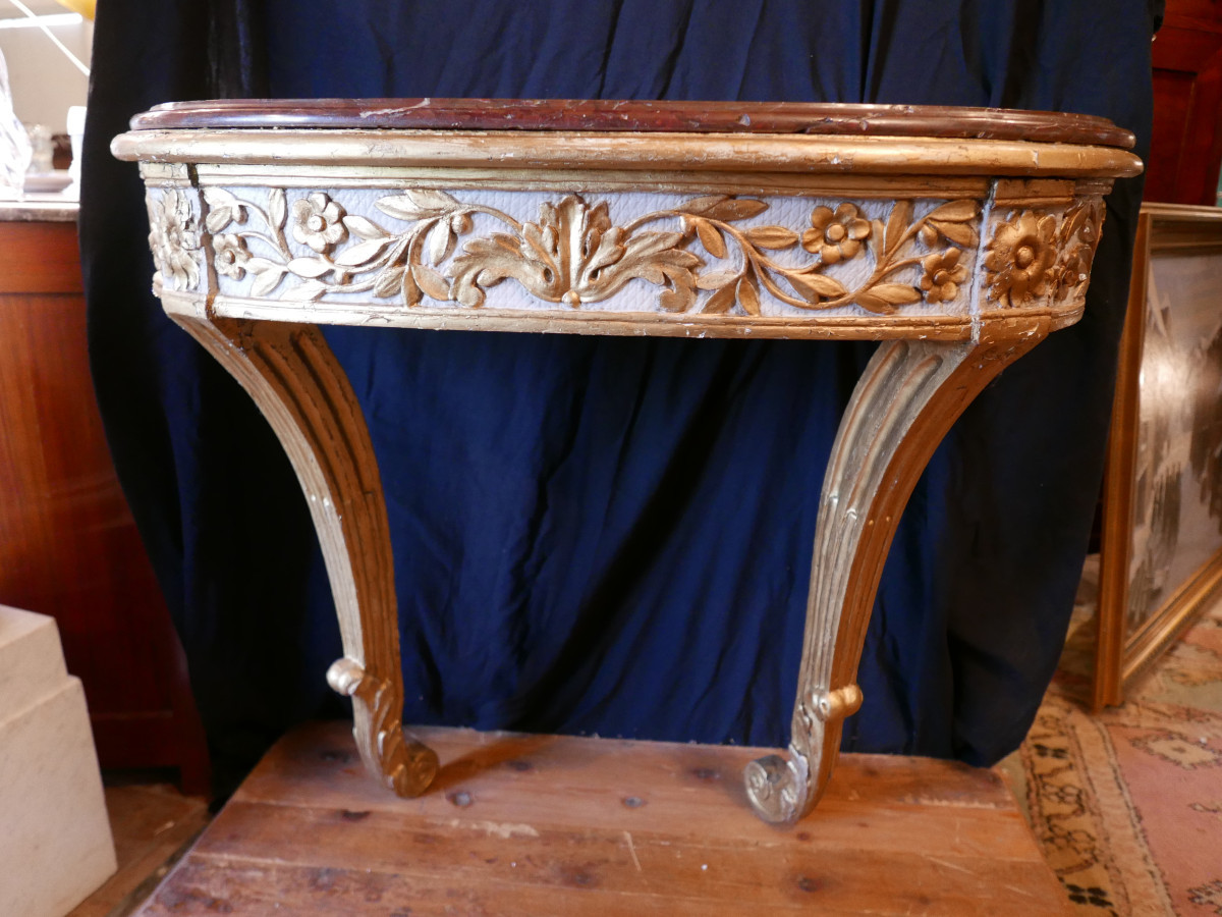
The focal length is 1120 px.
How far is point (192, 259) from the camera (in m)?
1.190
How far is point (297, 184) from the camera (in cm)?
111.4
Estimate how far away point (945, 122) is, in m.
1.031
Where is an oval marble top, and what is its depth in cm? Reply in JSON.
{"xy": [630, 121], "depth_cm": 102.9}
